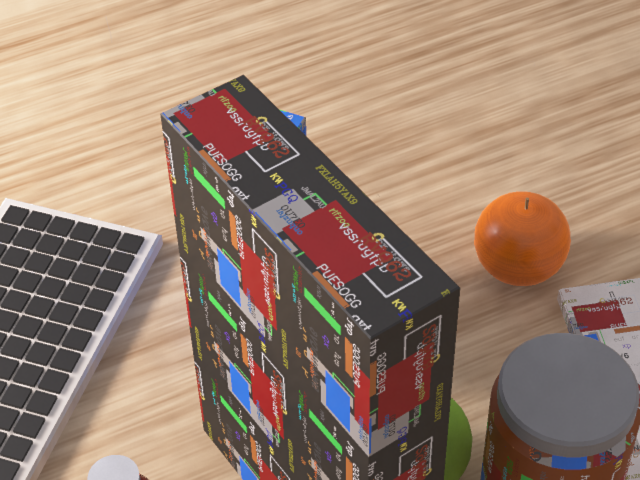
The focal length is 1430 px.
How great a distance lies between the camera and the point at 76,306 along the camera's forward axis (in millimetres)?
1023

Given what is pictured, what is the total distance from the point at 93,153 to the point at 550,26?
0.412 metres

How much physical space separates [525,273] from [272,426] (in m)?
0.265

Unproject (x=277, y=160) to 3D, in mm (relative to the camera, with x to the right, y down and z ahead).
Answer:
(-22, -40, 726)

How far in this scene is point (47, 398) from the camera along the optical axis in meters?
0.970

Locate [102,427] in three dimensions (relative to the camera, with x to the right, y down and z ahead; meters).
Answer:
(-0.148, 0.128, 0.974)

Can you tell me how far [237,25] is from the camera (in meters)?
1.256

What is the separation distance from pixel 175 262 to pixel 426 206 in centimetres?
19.8

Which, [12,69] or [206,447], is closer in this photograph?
[206,447]

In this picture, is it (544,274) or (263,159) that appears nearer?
(263,159)

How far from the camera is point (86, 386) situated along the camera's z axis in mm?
994

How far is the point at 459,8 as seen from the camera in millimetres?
1266

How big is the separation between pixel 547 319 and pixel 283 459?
271mm

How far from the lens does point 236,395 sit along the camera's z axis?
0.868 m

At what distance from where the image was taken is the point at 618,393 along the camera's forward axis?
2.708ft

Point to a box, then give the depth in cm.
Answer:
(304, 303), 70.0 cm

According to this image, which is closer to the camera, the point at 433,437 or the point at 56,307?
the point at 433,437

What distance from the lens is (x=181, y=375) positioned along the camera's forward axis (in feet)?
3.287
